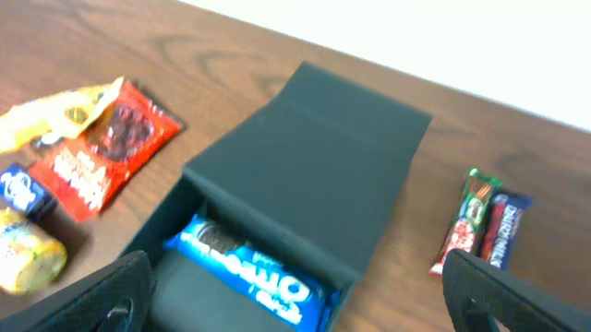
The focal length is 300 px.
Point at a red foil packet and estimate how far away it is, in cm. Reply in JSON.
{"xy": [89, 166], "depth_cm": 37.0}
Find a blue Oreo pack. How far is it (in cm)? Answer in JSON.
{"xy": [294, 296], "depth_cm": 28.6}
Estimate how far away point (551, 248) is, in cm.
32.5
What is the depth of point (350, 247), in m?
0.271
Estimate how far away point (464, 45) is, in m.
0.386
